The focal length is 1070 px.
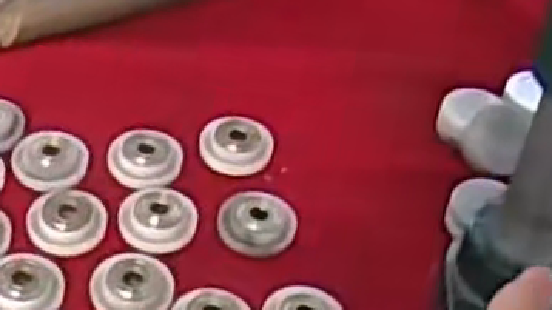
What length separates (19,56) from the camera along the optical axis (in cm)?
53.4

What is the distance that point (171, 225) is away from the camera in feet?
1.525

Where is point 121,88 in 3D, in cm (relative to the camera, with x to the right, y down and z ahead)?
(-7.6, -3.3, 52.7)

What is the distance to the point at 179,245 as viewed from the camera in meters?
0.465

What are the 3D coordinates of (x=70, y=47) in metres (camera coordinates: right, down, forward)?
(-0.105, -0.055, 0.544)

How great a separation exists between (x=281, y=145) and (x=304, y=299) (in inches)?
4.06

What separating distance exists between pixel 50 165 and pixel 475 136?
19.9 cm

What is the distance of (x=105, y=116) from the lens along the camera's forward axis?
20.18 inches

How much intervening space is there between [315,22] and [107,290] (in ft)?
0.722

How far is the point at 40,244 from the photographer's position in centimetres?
45.7

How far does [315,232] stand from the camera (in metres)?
0.480

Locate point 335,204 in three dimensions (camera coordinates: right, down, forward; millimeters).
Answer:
(27, 23, 494)

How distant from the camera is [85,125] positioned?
0.506 m

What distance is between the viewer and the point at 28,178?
0.481 meters

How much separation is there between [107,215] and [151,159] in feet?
0.131

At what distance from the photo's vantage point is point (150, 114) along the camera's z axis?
0.517m

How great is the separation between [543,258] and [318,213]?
0.115 metres

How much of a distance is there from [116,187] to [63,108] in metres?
0.055
